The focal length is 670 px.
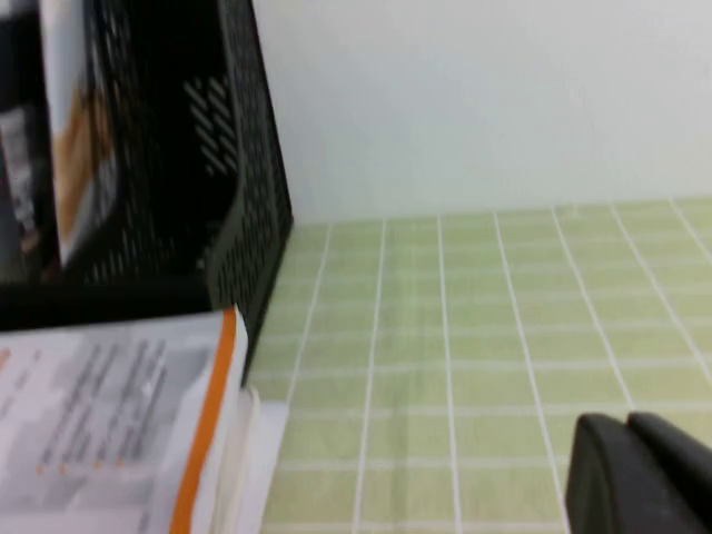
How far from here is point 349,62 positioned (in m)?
0.503

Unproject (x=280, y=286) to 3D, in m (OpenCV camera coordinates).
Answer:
(-0.047, 0.008, 0.477)

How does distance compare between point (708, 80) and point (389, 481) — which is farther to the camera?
point (708, 80)

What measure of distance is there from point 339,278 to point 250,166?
0.330ft

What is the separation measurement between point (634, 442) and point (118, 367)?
0.767 feet

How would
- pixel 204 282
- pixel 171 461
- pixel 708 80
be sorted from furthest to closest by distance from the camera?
pixel 708 80 → pixel 204 282 → pixel 171 461

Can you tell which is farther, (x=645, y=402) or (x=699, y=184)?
(x=699, y=184)

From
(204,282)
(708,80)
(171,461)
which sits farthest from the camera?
(708,80)

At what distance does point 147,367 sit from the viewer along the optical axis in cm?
28.5

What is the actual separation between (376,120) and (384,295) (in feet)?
0.495

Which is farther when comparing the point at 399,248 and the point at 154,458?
the point at 399,248

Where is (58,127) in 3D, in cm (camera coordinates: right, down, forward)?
(-15.0, -7.7, 35.3)

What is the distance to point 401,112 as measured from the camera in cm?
51.9

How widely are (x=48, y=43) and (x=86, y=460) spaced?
0.220 m

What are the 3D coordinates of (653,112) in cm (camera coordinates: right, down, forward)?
(22.8, -12.1, 50.5)

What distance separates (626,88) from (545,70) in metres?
0.061

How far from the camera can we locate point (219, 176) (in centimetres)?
54.1

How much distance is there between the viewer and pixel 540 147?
1.724 ft

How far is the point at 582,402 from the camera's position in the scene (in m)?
0.347

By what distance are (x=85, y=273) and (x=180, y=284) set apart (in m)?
0.083

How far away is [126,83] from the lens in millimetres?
441

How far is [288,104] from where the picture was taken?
0.523m

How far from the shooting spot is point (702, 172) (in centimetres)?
52.6
